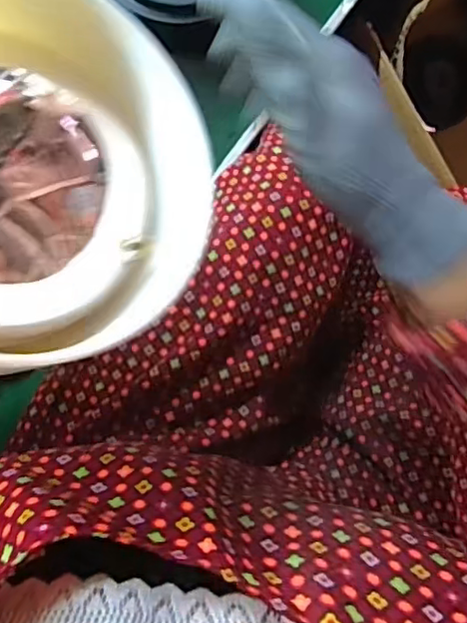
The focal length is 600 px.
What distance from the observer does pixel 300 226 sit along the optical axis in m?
0.452

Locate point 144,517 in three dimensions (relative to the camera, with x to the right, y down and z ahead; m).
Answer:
(-0.042, 0.093, 0.290)

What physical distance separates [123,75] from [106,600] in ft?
0.712

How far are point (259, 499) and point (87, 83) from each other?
0.229 m

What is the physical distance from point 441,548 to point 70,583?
0.586 ft

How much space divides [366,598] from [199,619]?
2.85 inches

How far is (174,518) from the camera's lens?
0.951 ft

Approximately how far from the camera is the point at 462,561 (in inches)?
12.28

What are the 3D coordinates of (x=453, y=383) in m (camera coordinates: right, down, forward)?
(0.115, 0.035, 0.328)

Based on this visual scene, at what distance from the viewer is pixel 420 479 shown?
1.625 feet

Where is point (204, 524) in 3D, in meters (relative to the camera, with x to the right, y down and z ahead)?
(-0.014, 0.094, 0.286)

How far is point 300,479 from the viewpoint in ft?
1.545

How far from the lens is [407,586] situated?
0.942ft

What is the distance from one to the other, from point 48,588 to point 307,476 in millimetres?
255

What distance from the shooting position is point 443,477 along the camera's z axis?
48.3 cm

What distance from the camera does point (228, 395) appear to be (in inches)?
18.02

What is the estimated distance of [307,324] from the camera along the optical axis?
1.535ft
